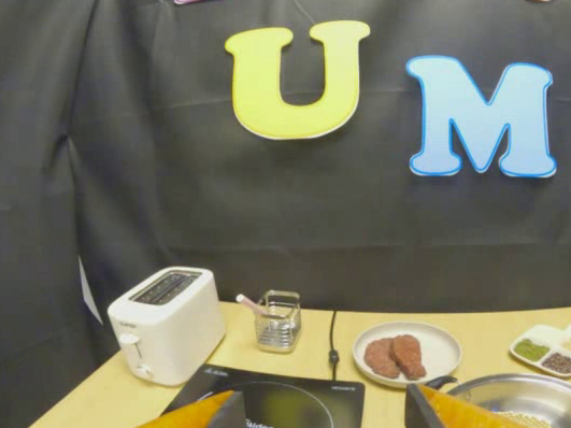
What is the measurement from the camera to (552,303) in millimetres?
689

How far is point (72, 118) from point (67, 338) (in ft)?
2.356

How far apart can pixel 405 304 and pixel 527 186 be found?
45.1 centimetres

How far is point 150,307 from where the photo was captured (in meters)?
0.529

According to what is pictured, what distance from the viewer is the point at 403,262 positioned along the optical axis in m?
0.772

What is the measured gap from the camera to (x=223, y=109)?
0.788 meters

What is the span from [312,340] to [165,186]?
56.0 centimetres

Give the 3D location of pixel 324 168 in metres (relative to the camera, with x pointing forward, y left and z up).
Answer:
(0.768, -0.086, 0.118)

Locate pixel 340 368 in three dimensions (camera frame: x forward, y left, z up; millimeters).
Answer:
(579, -96, -329)

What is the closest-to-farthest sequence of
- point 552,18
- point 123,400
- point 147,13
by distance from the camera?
point 123,400 < point 552,18 < point 147,13

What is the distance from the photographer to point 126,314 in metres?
0.504

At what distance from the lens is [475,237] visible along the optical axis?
28.30 inches

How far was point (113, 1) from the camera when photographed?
2.534 ft

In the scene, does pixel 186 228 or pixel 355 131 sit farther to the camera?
pixel 186 228

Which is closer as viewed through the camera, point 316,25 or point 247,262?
point 316,25

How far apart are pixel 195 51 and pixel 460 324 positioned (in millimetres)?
1007

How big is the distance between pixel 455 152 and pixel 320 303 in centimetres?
53.2

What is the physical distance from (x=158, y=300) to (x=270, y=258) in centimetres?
33.5

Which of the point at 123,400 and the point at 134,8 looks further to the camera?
the point at 134,8

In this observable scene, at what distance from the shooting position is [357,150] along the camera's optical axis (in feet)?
2.442

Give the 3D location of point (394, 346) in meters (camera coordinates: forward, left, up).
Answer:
(0.593, -0.204, -0.292)

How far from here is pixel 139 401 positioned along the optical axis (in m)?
0.476

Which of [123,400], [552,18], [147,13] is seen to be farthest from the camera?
[147,13]
